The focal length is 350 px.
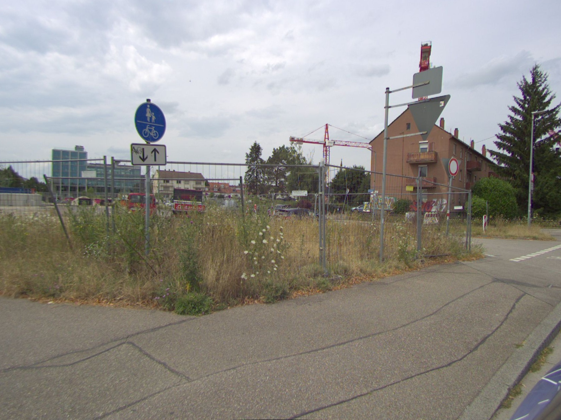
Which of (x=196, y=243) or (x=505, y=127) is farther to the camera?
(x=505, y=127)

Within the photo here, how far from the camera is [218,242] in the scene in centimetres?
581

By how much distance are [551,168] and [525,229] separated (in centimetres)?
2932

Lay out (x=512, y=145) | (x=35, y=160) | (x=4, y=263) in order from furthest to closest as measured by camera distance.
(x=512, y=145) > (x=35, y=160) > (x=4, y=263)

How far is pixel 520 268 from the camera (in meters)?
8.53

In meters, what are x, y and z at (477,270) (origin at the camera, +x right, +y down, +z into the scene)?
(4.22, 1.24, 7.56)

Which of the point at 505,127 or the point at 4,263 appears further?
the point at 505,127

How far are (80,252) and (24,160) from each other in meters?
1.80

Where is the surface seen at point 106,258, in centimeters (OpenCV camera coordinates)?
(-277, 74, 548)

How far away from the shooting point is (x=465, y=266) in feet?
26.3

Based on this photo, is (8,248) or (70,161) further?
(8,248)

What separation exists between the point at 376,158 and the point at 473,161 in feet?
43.2

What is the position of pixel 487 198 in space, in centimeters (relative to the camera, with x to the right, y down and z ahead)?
(2185, -118, 3713)

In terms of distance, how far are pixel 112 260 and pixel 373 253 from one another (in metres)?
4.93

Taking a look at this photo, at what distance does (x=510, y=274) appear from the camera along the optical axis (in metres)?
7.32

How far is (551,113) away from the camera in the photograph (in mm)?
42575

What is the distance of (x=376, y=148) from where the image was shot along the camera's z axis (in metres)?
44.9

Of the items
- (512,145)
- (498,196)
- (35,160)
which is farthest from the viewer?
(512,145)

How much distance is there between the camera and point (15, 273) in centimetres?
489

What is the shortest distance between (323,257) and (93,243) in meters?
4.01

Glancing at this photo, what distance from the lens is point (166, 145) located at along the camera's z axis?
5.64 meters

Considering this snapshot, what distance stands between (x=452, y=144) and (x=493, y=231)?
22588mm

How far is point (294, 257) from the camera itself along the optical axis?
6.45m
